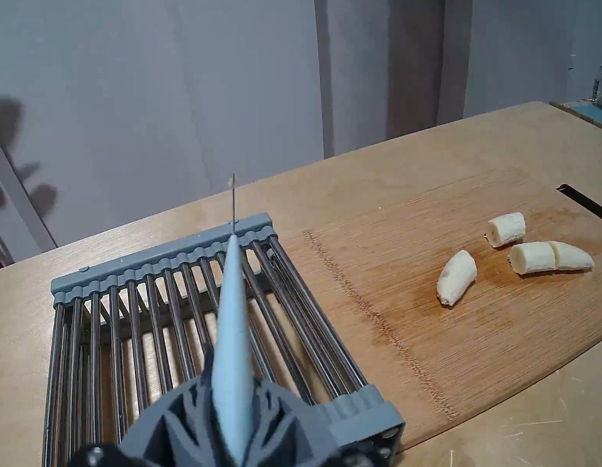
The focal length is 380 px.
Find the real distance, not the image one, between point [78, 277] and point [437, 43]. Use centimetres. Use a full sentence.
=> Point [437, 43] lies at a distance from point [78, 277] of about 210.1 cm.
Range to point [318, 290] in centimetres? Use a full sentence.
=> From where the picture was taken, point [318, 290] is about 37.8 cm away.
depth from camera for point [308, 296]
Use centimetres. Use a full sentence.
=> Point [308, 296] has a depth from the camera of 25.8 cm.
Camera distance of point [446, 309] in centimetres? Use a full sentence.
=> The distance between the lens and point [446, 309] is 34.9 cm.
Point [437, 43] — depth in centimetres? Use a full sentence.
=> The camera is separated from point [437, 43] by 193.5 cm.
